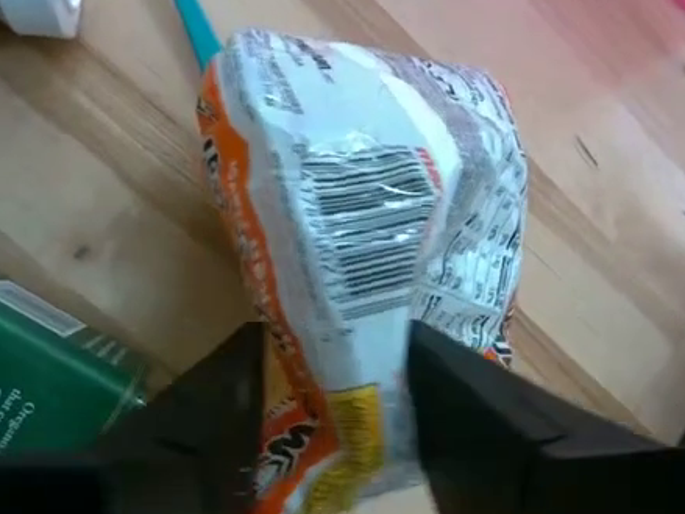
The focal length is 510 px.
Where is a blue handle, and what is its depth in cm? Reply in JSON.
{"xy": [200, 33], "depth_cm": 15.2}
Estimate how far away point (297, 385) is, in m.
0.095
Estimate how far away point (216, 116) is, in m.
0.097
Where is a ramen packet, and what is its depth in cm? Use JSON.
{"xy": [364, 157], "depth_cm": 9.1}
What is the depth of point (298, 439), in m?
0.095
